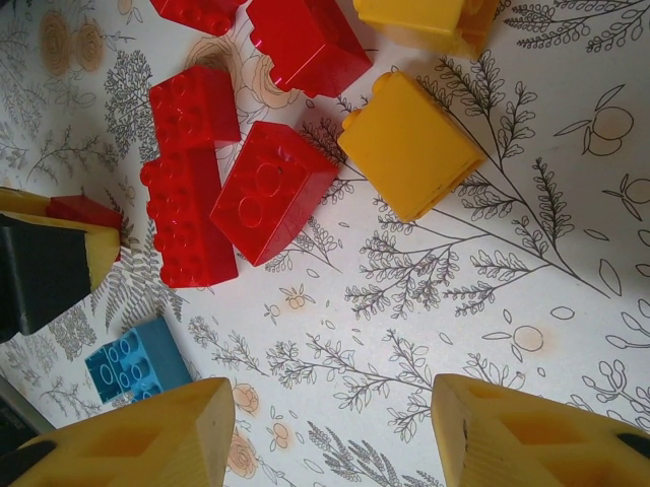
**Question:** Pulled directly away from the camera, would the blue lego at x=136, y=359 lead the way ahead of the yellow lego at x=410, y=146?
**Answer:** yes

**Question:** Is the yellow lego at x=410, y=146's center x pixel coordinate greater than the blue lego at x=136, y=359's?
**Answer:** yes

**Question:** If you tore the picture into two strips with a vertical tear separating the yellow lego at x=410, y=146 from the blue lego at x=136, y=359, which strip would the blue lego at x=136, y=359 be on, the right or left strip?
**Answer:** left

